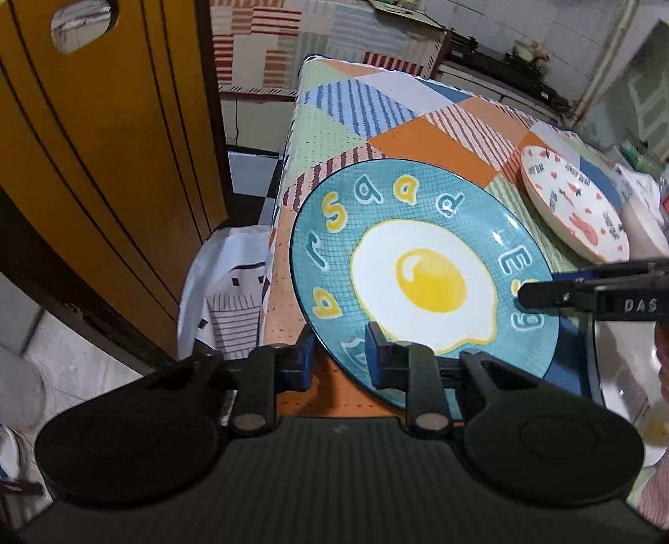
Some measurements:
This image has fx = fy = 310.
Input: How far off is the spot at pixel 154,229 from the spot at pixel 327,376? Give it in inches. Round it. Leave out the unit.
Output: 12
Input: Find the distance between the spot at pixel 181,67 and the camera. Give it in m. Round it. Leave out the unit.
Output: 0.31
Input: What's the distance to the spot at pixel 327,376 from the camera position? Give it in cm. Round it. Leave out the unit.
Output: 17
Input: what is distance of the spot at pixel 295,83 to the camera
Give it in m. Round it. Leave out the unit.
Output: 1.12
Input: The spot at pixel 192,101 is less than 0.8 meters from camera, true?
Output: yes
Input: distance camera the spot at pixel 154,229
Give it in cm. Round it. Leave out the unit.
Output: 34
